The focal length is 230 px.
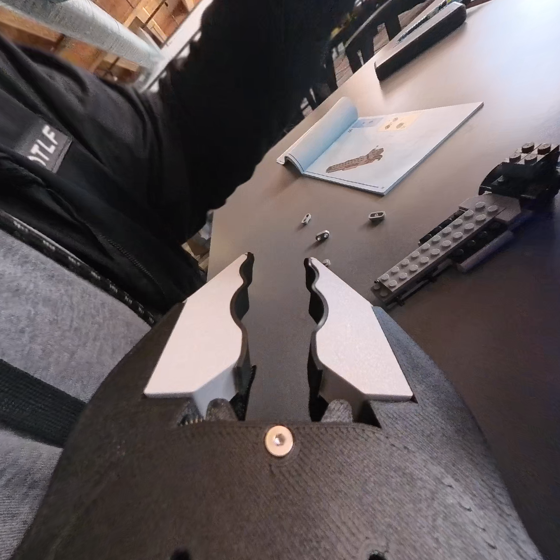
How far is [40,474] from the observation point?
0.450 ft

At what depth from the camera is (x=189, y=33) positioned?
4.996 m

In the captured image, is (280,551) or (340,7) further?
(340,7)

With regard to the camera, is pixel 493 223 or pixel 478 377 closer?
pixel 478 377

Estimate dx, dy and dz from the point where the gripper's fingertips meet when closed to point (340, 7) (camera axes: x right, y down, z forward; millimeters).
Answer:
(49, -201, 32)

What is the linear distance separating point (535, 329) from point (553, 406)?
0.113 ft

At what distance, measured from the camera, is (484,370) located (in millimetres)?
116

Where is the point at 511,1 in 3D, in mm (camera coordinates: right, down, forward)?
(304, -366, 308)

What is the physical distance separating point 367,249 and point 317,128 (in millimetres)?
279

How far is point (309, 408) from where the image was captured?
0.520ft

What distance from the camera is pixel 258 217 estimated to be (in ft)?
1.344

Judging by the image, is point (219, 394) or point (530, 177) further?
point (530, 177)

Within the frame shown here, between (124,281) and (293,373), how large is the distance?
221mm

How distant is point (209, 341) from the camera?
7.8 centimetres

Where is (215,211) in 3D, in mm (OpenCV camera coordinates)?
(-168, -177, 612)

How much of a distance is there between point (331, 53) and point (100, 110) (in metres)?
1.720

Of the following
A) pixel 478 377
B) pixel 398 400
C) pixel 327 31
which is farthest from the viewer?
pixel 327 31

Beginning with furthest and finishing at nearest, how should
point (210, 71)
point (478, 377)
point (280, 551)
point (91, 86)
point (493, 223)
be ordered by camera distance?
point (91, 86)
point (210, 71)
point (493, 223)
point (478, 377)
point (280, 551)

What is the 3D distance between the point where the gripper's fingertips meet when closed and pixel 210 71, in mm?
194

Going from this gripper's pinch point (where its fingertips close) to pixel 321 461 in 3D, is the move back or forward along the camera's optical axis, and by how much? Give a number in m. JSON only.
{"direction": "back", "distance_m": 0.105}

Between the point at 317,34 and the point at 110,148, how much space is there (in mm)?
229

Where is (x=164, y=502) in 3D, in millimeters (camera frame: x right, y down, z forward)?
(-21, 40, 42)

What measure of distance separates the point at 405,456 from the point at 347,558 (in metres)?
0.021

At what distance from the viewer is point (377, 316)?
0.091m

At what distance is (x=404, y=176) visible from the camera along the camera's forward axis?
0.237 metres

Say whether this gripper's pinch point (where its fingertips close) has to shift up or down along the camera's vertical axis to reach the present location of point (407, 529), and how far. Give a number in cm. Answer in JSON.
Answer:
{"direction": "down", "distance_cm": 5.7}

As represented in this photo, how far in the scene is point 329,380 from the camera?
6.9cm
